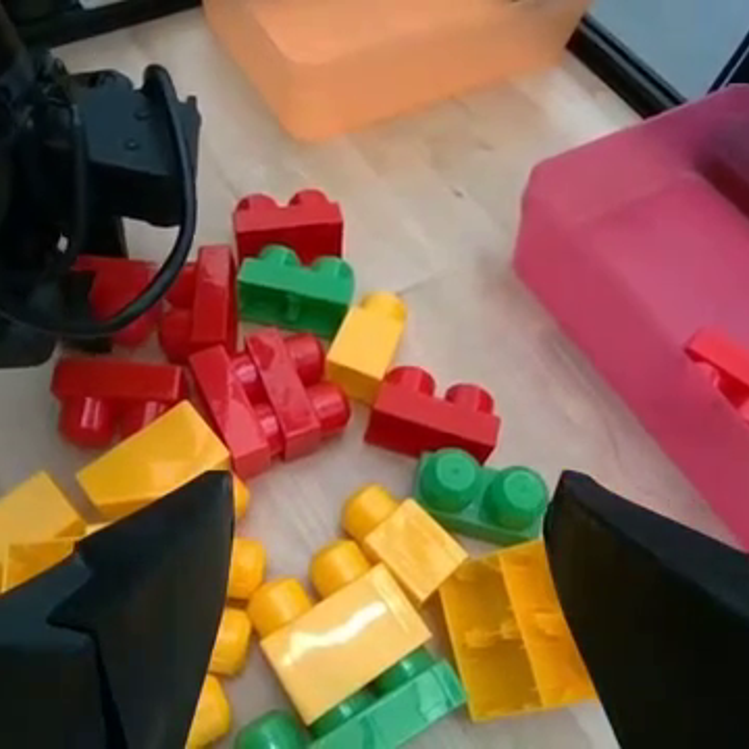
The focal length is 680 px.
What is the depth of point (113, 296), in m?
0.35
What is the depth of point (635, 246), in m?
0.43
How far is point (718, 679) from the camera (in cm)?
6.5
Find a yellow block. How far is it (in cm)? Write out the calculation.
Pixel: (173, 448)
Endpoints: (97, 506), (211, 430)
Span in pixels = √((211 - 97)² + (506 - 430)²) = 137 px
Physical span ≈ 6.2 cm
Distance = focal length · physical span / span in pixels = 680 · 6.2 / 137 = 30.8 cm
